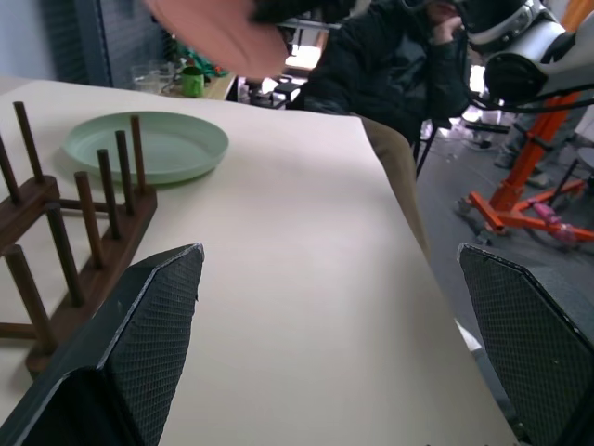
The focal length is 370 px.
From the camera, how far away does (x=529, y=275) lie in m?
0.075

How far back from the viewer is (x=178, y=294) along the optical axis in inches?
3.37

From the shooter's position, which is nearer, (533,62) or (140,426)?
(140,426)

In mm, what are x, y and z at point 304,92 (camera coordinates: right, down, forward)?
(26, -352, 955)

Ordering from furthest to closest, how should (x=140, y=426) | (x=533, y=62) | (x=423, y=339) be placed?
(x=533, y=62) > (x=423, y=339) > (x=140, y=426)

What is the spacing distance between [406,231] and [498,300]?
1.082 feet

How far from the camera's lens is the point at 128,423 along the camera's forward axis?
6.2cm

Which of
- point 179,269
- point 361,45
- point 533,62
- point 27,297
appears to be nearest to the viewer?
point 179,269

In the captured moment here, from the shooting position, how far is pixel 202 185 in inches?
16.80

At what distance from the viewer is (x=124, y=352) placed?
61 mm

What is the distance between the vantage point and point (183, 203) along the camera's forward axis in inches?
15.29

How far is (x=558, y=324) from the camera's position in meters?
0.065

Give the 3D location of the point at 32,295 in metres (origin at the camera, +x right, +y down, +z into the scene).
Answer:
(-0.141, 0.036, 0.196)

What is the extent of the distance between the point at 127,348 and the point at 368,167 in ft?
1.669

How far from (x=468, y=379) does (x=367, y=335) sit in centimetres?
7.4

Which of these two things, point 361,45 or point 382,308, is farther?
point 361,45

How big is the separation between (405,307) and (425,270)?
0.062m

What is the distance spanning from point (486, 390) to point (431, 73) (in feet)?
2.952

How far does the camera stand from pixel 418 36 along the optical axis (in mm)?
931

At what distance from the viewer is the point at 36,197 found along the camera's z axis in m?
0.335

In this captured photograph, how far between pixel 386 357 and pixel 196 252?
203 millimetres

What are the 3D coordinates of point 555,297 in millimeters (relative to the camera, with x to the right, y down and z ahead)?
(49, 13, 68)

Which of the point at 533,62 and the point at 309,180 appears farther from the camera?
the point at 309,180
